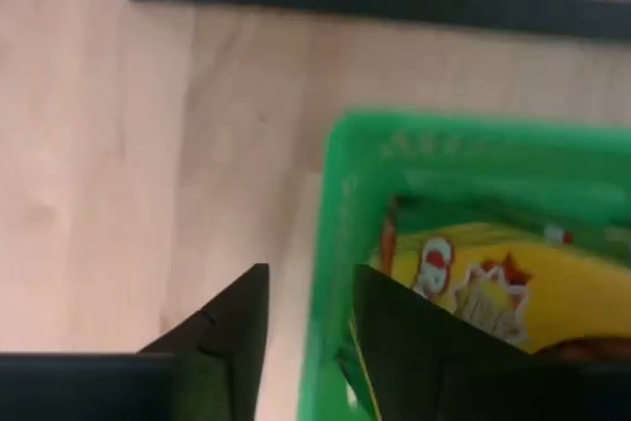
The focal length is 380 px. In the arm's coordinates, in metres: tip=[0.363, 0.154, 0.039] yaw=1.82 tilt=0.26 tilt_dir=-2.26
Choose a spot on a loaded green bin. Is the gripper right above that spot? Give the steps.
Loaded green bin: pixel (577, 171)
Spot straight below the gripper: (323, 249)
Error right in the picture ≈ 0.079 m
Error up in the picture ≈ 0.030 m
Picture right, in the arm's axes = (cos(yaw), sin(yaw)) = (cos(1.82), sin(1.82)) = (-0.247, 0.969)
Picture up, in the arm's axes = (-sin(yaw), cos(yaw)) = (-0.969, -0.247)
Move = error right × picture right + error up × picture up = 0.079 × (-0.247, 0.969) + 0.030 × (-0.969, -0.247) = (-0.049, 0.069) m
New position = tip + move = (0.363, 0.154) + (-0.049, 0.069) = (0.314, 0.223) m
Distance to move = √((-0.049)² + 0.069²) = 0.085 m
Lined up (within 0.02 m)? 0.085 ≥ 0.02, so no
